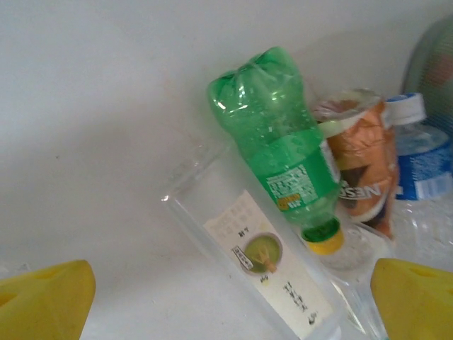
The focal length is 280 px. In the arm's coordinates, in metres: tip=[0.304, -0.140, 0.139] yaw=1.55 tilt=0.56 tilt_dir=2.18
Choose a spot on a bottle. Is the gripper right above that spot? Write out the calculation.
Bottle: at (257, 103)
Spot straight below the gripper: (174, 218)
Offset right in the picture ≈ 0.052 m
Offset up in the picture ≈ 0.065 m
Picture right, in the arm's axes = (cos(yaw), sin(yaw)) = (cos(1.55), sin(1.55)) = (0.021, 1.000)
Picture up, in the arm's axes = (-sin(yaw), cos(yaw)) = (-1.000, 0.021)
Move = offset right × picture right + offset up × picture up = 0.052 × (0.021, 1.000) + 0.065 × (-1.000, 0.021) = (-0.064, 0.053) m
Target = tip + move = (0.304, -0.140) + (-0.064, 0.053) = (0.240, -0.087) m
Length of the move = √((-0.064)² + 0.053²) = 0.083 m
Lined up (within 0.02 m)? 0.083 ≥ 0.02, so no
